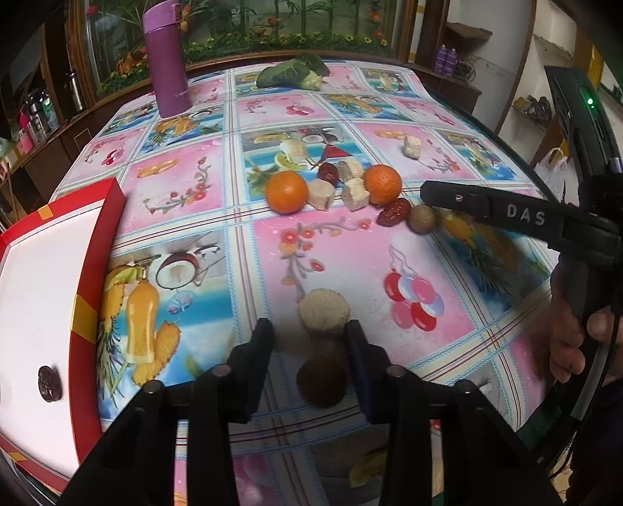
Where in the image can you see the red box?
(97, 241)

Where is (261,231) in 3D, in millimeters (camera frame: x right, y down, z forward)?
(-32, -22, 161)

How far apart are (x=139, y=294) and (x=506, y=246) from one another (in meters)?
0.30

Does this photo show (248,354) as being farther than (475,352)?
No

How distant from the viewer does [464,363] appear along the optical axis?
0.363ft

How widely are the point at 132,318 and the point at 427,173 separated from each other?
28.4 cm

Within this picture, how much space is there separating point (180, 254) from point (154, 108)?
42.0 cm

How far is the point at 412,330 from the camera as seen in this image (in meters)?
0.12

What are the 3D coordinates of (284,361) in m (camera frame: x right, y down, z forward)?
(-0.012, 0.050, 0.114)

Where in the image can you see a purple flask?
(168,58)

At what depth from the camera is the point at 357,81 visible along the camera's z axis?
40.1cm

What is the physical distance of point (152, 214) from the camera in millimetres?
169

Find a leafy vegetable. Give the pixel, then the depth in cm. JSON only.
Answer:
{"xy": [292, 72], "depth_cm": 32.6}

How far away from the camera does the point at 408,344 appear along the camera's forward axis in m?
0.12

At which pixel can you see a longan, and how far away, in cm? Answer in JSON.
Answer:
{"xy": [422, 219], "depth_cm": 15.8}

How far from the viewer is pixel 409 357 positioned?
0.380ft

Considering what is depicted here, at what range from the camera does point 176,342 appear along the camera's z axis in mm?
115

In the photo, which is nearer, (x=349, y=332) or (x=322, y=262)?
(x=349, y=332)

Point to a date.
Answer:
(50, 383)

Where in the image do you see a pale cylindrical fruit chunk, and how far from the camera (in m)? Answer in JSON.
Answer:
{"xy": [322, 309], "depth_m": 0.126}

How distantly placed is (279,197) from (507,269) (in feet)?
0.64

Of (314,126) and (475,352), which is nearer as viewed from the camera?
(475,352)

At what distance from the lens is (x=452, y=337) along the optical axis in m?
0.12
